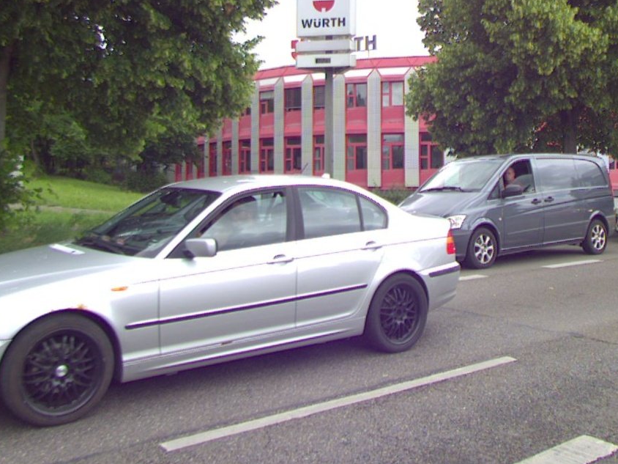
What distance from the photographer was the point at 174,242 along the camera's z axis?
16.6ft

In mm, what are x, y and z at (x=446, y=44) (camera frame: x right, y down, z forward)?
(3662, -4793, 18772)

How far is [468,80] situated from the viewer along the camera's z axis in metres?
18.5

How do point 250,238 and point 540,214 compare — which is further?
point 540,214

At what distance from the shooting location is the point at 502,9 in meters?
17.1

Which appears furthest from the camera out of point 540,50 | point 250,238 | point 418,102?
point 418,102

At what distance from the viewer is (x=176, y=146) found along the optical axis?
4825 cm

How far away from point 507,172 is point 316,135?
1173 inches

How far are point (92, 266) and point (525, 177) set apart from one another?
9343 mm

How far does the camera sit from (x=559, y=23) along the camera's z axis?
15.1 m

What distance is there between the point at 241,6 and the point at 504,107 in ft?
27.3

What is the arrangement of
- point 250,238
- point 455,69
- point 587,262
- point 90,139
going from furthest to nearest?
point 455,69, point 90,139, point 587,262, point 250,238

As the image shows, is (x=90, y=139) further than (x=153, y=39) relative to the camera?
Yes

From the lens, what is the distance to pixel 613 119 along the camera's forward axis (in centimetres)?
1943

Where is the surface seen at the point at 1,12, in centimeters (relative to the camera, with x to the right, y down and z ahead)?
(-449, -310, 1073)

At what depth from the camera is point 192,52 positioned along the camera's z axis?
12.3m

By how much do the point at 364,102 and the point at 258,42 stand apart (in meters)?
30.4

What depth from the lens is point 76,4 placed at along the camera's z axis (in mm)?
10830

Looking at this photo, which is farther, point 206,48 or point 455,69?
point 455,69

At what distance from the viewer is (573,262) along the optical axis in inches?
449

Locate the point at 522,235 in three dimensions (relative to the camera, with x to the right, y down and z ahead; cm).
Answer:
(356, 6, 1193)

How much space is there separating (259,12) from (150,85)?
2.39 metres

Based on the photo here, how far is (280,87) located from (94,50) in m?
32.2
